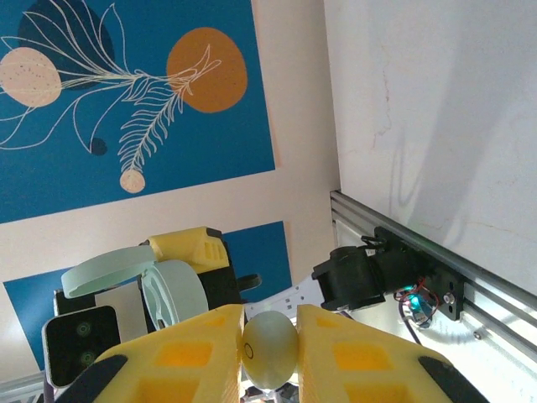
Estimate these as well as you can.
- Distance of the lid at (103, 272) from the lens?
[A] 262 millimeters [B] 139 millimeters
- B
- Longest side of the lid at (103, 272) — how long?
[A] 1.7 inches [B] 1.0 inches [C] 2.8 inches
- A
